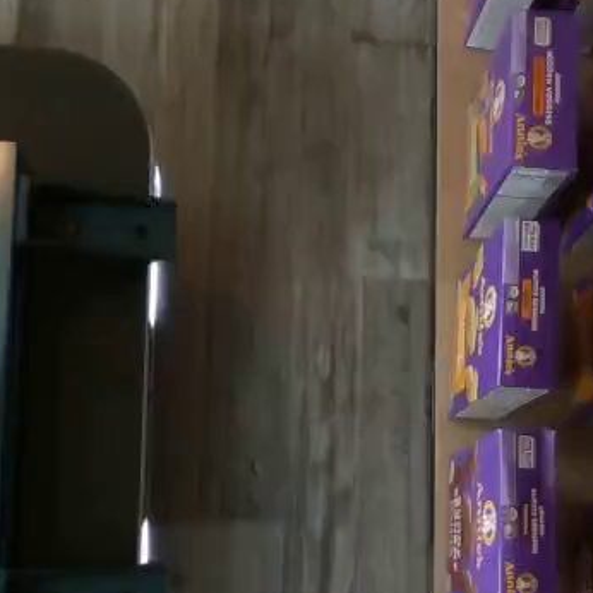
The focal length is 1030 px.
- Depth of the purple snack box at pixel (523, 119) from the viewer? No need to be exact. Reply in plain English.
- Looks like 85 centimeters.
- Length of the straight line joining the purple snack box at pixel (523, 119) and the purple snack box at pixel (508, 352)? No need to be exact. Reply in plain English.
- Best guess: 20 centimeters.
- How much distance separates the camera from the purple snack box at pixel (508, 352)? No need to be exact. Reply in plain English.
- It's about 80 centimeters away.
